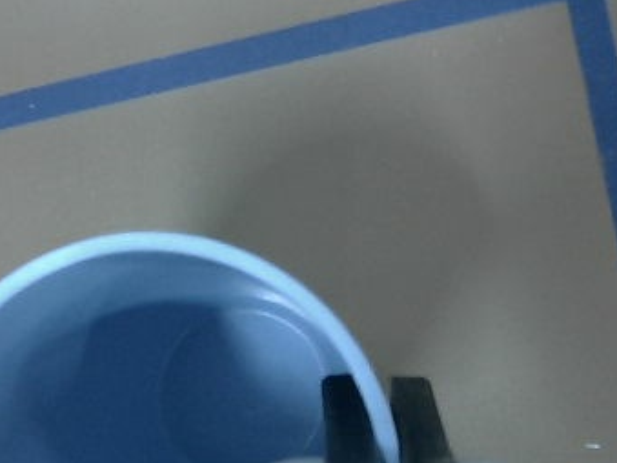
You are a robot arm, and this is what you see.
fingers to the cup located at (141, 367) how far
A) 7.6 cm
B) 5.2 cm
A) 7.6 cm
